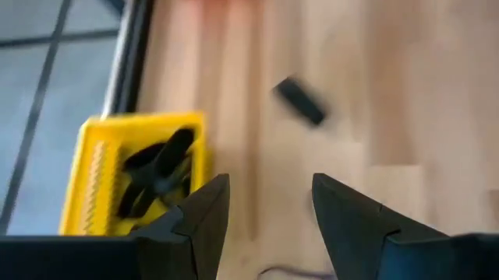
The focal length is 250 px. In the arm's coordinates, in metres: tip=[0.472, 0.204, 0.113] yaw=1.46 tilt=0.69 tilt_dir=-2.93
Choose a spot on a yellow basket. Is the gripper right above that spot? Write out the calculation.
Yellow basket: at (117, 136)
Where the gripper would land: (297, 203)
Offset right in the image ≈ -0.157 m
Offset up in the image ≈ 0.059 m
Image right, in the arm's axes = (cos(yaw), sin(yaw)) = (cos(1.46), sin(1.46)) = (0.111, 0.994)
Image up, in the arm's axes = (-sin(yaw), cos(yaw)) = (-0.994, 0.111)
Move = offset right * image right + offset up * image up = -0.157 * (0.111, 0.994) + 0.059 * (-0.994, 0.111) = (-0.076, -0.150) m
Goal = tip + move = (0.472, 0.204) + (-0.076, -0.150) = (0.396, 0.054) m
Distance to move = sqrt((-0.076)^2 + (-0.150)^2) = 0.168 m
Lined up (within 0.02 m)? 0.168 >= 0.02, so no
